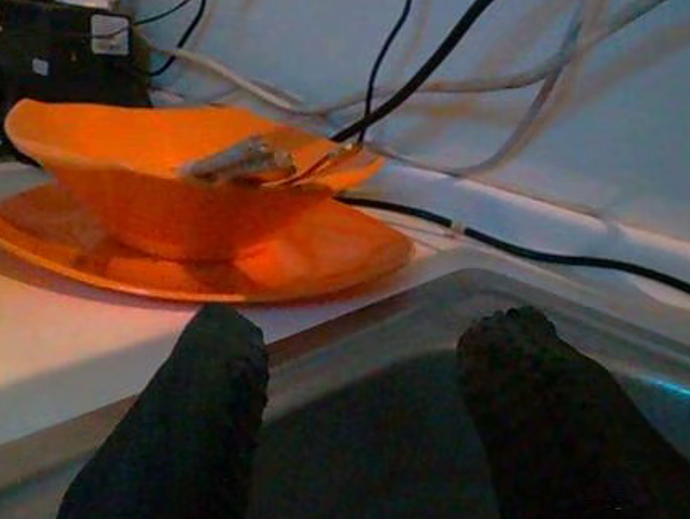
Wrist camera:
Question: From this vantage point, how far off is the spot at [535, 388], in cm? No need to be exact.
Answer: Roughly 8 centimetres.

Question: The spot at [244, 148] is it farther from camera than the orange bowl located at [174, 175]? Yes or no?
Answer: No.

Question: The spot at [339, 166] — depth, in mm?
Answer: Roughly 350 millimetres.

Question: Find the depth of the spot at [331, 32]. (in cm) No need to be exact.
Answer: Roughly 51 centimetres.

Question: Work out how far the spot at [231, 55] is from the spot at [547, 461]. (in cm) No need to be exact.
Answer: Roughly 57 centimetres.

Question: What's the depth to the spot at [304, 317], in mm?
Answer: Roughly 312 millimetres.

